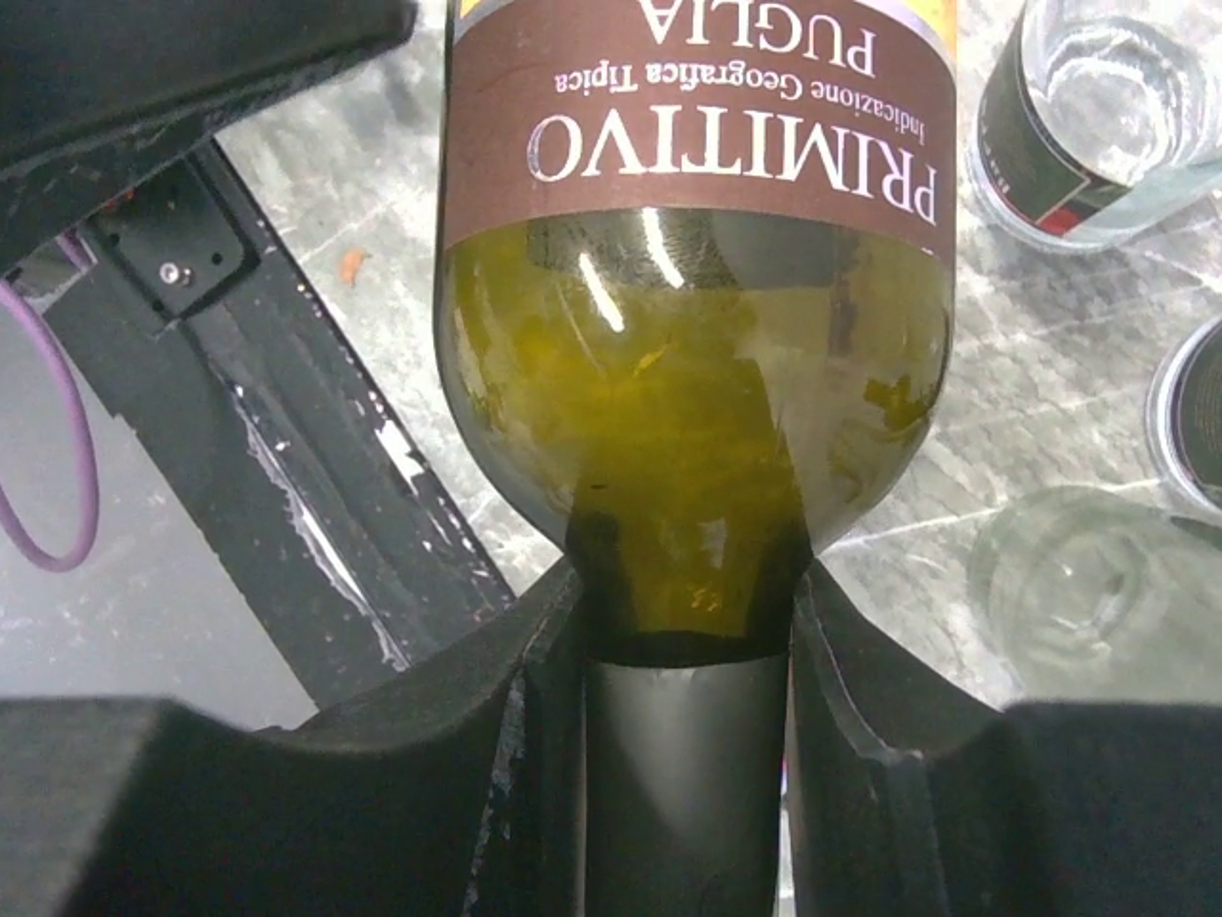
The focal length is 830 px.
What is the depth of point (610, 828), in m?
0.108
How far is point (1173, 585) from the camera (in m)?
0.230
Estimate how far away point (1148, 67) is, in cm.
22.5
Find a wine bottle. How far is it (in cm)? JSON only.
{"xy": [697, 218], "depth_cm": 9.2}
